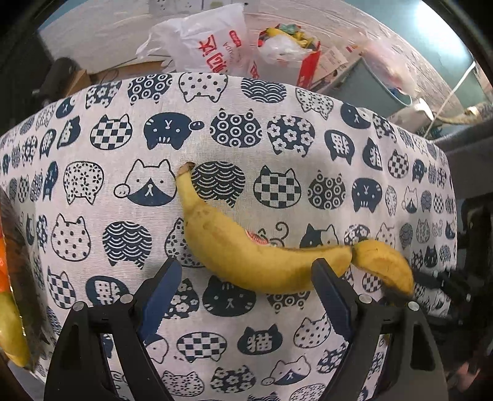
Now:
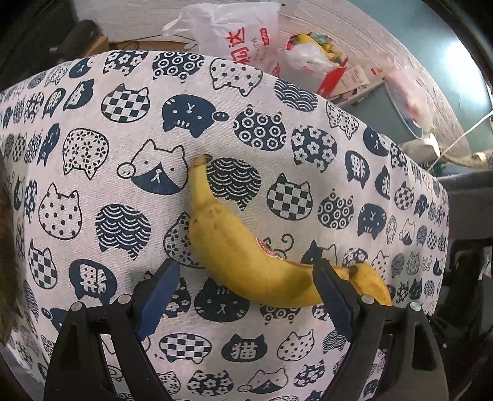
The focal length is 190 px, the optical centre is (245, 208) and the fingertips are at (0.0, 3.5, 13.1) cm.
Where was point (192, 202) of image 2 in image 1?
[183, 208]
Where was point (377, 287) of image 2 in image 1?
[387, 260]
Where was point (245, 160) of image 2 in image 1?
[226, 161]
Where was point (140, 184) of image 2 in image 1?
[136, 200]
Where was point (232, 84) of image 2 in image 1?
[202, 93]
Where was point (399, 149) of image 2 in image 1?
[382, 118]
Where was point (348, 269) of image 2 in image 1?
[351, 247]
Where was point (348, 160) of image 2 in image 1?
[329, 140]
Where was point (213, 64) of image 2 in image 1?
[181, 79]
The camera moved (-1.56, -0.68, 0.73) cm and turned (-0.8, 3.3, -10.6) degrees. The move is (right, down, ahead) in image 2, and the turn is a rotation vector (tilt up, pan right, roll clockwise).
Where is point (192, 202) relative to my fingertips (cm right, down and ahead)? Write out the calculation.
In image 1: (183, 208)
Lens distortion: small
Corrected for the turn = (183, 208) rotated by (0.8, -3.3, 10.6) degrees = (172, 193)
Shift in x = 172 - 192 = -20 px
Pixels from centre = 172 - 245 = -73 px
Depth = (focal length * move right - pixels from centre * move ahead) / shift = (190 * (-1.56) - (-73) * 0.73) / (-20) = (-296.4 - (-53.29)) / (-20) = -243.11 / (-20) = 12.2 cm
Right of the camera = (x - centre x) * depth / focal length = (192 - 245) * 12.2 / 190 = -3.4 cm
Down from the camera = (y - centre y) * depth / focal length = (202 - 208) * 12.2 / 190 = -0.4 cm
Offset = (right, down, depth) - fingertips = (-3.4, -0.4, 12.2) - (0.0, 3.5, 13.1) = (-3.4, -3.9, -0.9) cm
If I closed now, would that point be between the fingertips? no
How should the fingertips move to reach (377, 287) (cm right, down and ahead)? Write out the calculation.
In image 1: (387, 260)
Lens distortion: too large to triangulate
Depth by eye ~ 12.7 cm
Right of the camera ~ 11.8 cm
Down from the camera ~ 7.0 cm
Offset = (right, down, depth) - fingertips = (11.8, 7.0, 12.7) - (0.0, 3.5, 13.1) = (11.8, 3.5, -0.4) cm
If I closed now, would that point be between the fingertips? no
